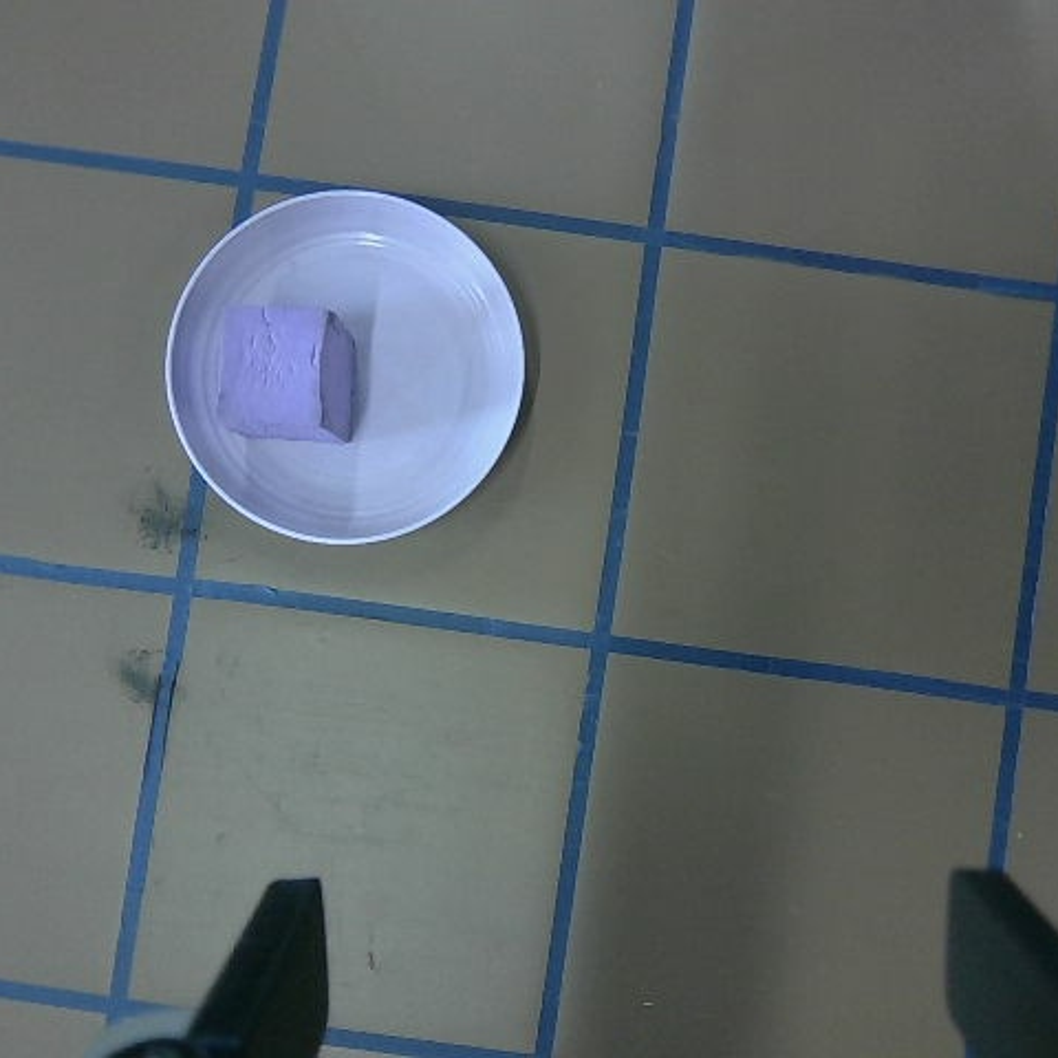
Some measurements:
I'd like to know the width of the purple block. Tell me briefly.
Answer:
About 7.1 cm, judging by the image.
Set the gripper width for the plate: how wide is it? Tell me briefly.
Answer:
About 19.9 cm.
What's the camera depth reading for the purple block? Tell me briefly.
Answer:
The camera is 52.8 cm from the purple block.
